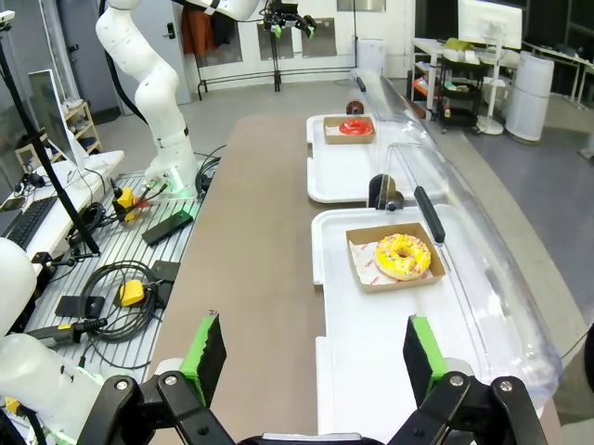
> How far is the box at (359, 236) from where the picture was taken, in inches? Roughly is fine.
Approximately 24 in.
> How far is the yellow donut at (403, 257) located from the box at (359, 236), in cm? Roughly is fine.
They're about 9 cm apart.
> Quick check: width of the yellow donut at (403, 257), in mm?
93 mm or so.
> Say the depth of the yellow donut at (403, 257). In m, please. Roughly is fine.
0.54 m or so.
